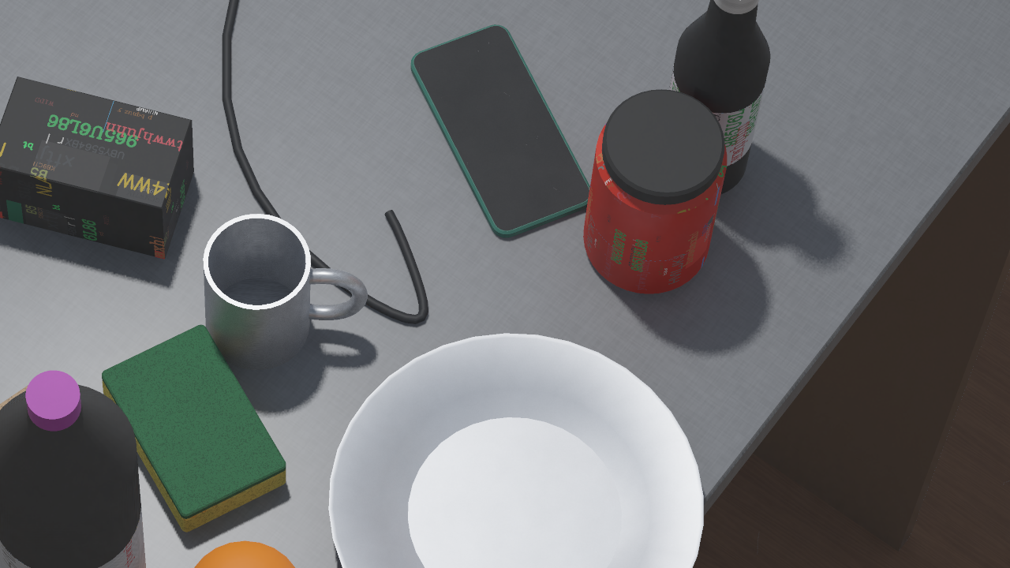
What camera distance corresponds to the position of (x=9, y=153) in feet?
8.229

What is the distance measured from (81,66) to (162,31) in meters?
0.060

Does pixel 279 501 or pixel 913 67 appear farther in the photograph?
pixel 913 67

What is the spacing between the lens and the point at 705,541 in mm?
3495

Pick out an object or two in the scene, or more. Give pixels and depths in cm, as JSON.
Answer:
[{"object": "mug", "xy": [266, 291], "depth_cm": 255.0}, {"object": "sponge", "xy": [195, 427], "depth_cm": 247.8}]

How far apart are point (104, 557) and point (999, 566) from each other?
1.390 meters

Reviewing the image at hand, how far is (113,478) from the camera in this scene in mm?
2225

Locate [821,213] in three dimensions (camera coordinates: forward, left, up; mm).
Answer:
(2602, -210, 47)

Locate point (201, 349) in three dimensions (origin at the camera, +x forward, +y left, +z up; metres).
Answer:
(2.502, 0.194, -0.042)

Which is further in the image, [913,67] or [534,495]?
[913,67]

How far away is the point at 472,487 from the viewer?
8.187 ft

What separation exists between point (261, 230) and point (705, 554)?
108.5 cm

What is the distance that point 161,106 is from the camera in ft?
8.569

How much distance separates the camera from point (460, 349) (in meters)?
2.518

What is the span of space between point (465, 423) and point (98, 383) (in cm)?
23.7

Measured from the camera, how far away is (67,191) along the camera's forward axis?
250.8 centimetres

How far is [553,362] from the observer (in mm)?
2522
